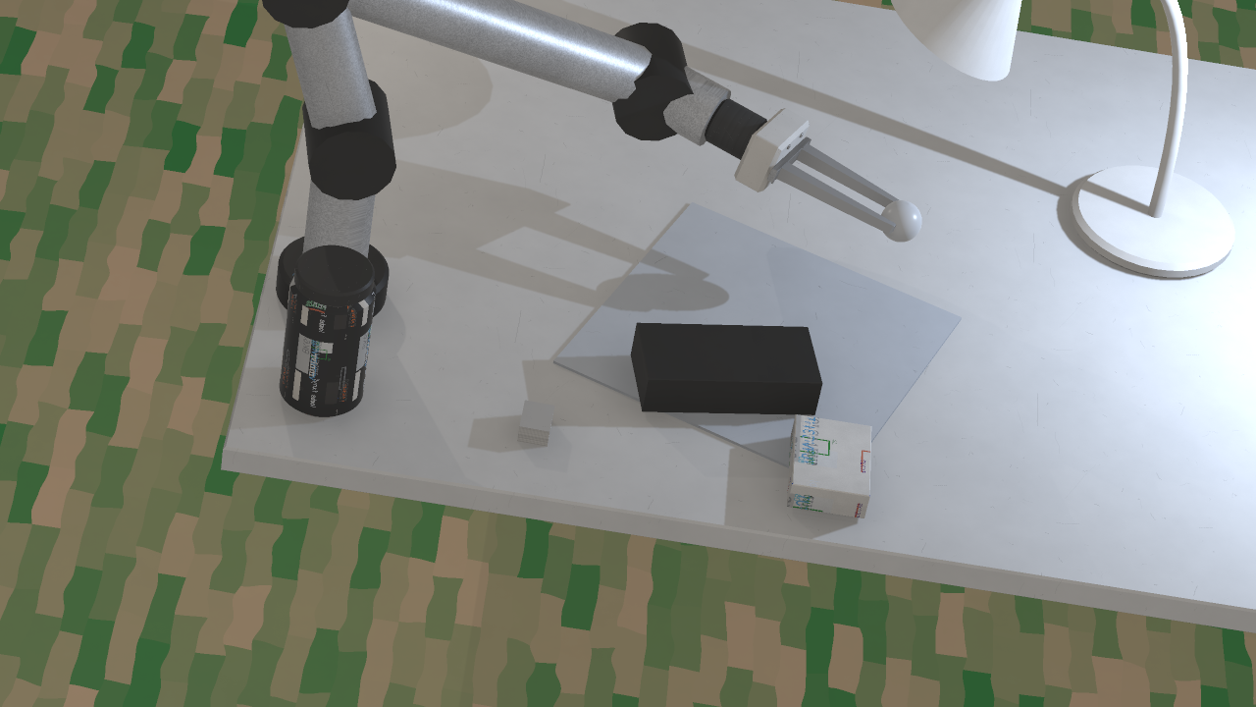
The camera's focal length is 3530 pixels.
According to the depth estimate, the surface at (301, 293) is 2.93 meters from the camera.
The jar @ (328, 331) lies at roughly 2.94 meters from the camera.
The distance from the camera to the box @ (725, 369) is 3.07 meters.
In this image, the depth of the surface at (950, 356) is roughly 3.19 meters.
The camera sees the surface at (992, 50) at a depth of 3.16 meters.
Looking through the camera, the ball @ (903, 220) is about 3.15 meters away.
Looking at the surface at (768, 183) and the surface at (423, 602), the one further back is the surface at (423, 602).
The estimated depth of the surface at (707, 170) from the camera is 3.35 meters.
